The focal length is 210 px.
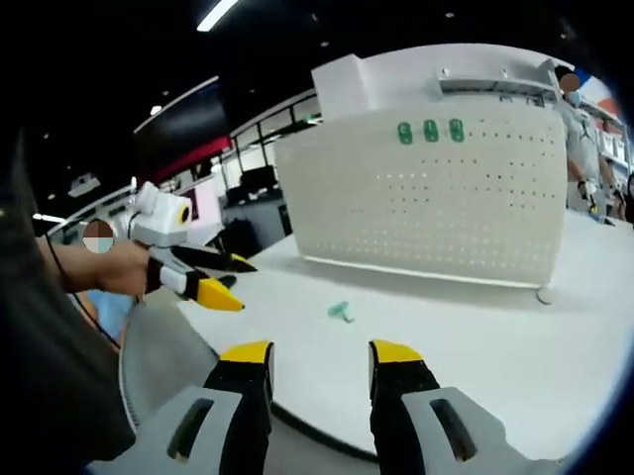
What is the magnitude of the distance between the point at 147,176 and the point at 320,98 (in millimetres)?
2661

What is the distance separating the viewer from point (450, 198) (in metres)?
0.34

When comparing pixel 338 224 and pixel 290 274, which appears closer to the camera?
pixel 338 224

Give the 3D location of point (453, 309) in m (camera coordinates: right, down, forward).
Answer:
(0.248, 0.121, 0.324)

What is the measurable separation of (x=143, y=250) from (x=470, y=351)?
474 mm

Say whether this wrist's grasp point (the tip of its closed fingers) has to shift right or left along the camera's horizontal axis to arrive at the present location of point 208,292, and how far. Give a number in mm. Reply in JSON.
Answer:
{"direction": "left", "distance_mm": 114}

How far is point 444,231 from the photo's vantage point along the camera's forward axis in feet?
1.24

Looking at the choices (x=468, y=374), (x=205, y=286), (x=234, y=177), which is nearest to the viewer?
(x=205, y=286)

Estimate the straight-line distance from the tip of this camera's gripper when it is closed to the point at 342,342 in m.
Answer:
0.23

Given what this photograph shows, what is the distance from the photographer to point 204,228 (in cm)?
84.7

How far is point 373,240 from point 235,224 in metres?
2.63

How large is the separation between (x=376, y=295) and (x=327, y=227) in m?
0.23

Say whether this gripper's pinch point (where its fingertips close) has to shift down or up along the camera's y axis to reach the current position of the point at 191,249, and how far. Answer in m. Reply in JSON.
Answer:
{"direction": "up", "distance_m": 0.048}

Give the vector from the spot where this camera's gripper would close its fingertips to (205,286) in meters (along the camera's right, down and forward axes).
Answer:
(-0.116, -0.017, 0.041)

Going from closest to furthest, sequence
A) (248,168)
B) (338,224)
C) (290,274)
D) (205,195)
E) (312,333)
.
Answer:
1. (312,333)
2. (338,224)
3. (290,274)
4. (205,195)
5. (248,168)

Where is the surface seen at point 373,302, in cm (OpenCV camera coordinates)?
(10.8, 11.7, 40.8)

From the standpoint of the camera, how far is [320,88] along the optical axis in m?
2.42

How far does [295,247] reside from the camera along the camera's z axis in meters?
0.77

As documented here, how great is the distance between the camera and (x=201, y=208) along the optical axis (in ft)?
2.81

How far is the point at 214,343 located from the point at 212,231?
0.58 meters

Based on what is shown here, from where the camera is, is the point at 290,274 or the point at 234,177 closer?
the point at 290,274

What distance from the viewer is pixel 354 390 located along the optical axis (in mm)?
236

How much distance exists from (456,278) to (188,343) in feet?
2.03

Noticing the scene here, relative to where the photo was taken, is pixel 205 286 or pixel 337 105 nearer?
pixel 205 286

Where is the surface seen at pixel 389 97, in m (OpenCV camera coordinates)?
(0.936, -2.001, 2.218)

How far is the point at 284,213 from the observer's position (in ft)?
7.79

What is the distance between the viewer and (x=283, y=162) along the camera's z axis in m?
0.55
